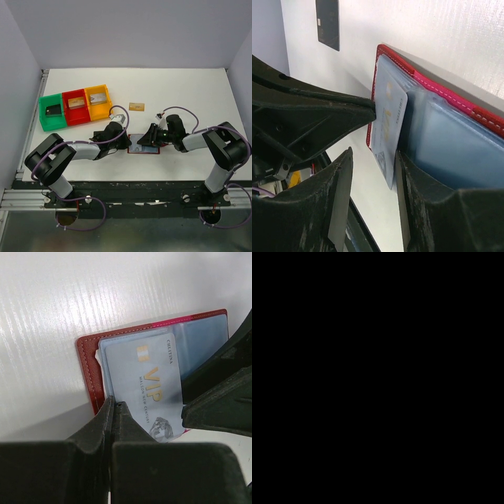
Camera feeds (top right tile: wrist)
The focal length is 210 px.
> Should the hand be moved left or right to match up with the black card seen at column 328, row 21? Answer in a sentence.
In the photo, the black card seen at column 328, row 21 is found to the left of the gripper.
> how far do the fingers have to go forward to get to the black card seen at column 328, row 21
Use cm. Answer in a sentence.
The remaining forward travel before the fingers are even with the black card seen at column 328, row 21 is 18.0 cm.
